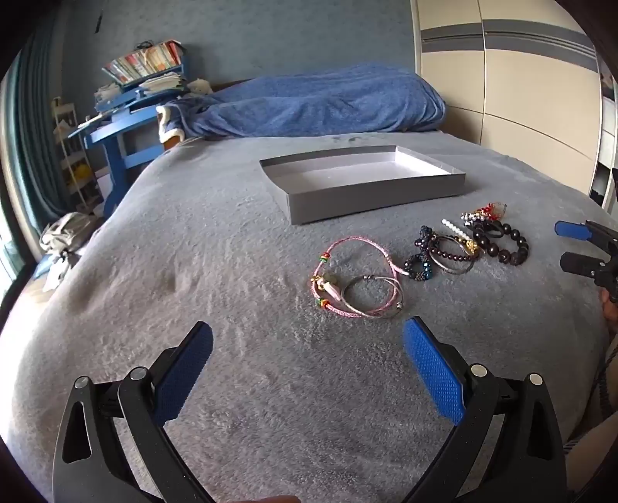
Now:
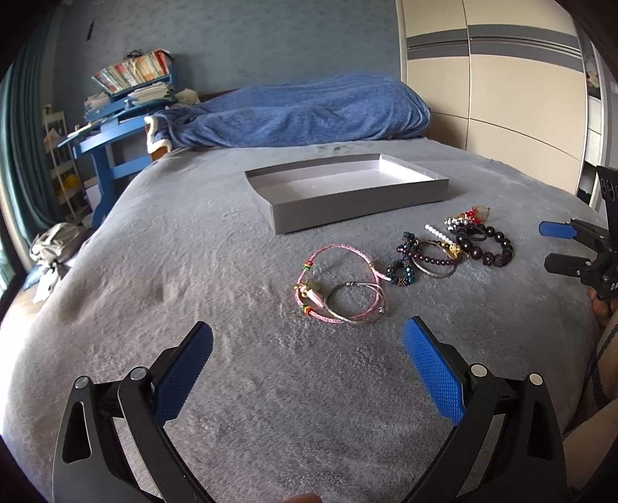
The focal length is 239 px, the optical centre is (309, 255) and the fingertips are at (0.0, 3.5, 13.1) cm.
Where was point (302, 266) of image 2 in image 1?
[318, 258]
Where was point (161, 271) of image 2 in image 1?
[173, 261]
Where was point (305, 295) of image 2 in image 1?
[322, 288]
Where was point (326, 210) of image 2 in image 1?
[343, 201]
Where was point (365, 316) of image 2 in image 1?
[382, 311]
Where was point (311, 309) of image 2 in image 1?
[327, 302]
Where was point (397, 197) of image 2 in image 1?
[414, 190]
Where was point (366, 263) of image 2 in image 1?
[383, 256]
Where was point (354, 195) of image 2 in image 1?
[371, 187]
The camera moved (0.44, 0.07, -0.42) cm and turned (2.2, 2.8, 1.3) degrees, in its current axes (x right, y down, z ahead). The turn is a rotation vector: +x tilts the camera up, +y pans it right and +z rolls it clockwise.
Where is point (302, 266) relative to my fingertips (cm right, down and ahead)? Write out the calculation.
In image 1: (318, 258)
Lens distortion: small
Corrected for the turn = (318, 258) rotated by (-2.2, -2.8, -1.3) degrees = (306, 267)
Shift in x = 306 - 302 = 4 px, too small to triangulate
Depth by eye ≈ 21.4 cm
Right of the camera = (x - centre x) × depth / focal length = (302 - 309) × 21.4 / 239 = -0.6 cm
Down from the camera = (y - centre y) × depth / focal length = (266 - 255) × 21.4 / 239 = 1.0 cm
From the fingertips = (right, down, depth) - fingertips = (-0.6, 1.0, 21.4) - (0.0, 3.5, 13.1) = (-0.6, -2.5, 8.3) cm
Is that point where the fingertips would close? no
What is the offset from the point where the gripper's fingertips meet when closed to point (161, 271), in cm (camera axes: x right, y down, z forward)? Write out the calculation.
In image 1: (173, 261)
Lens distortion: too large to triangulate
Depth by eye ≈ 21.3 cm
Right of the camera ≈ -15.3 cm
Down from the camera ≈ 1.7 cm
From the fingertips = (right, down, depth) - fingertips = (-15.3, 1.7, 21.3) - (0.0, 3.5, 13.1) = (-15.3, -1.8, 8.2) cm
Is that point where the fingertips would close? no
